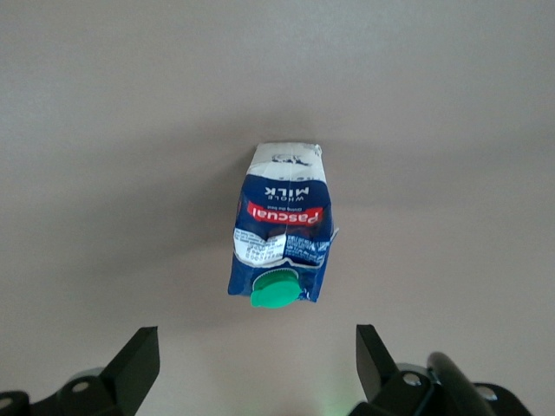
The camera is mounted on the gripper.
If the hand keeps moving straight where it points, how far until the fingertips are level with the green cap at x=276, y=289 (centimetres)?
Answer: about 6.4 centimetres
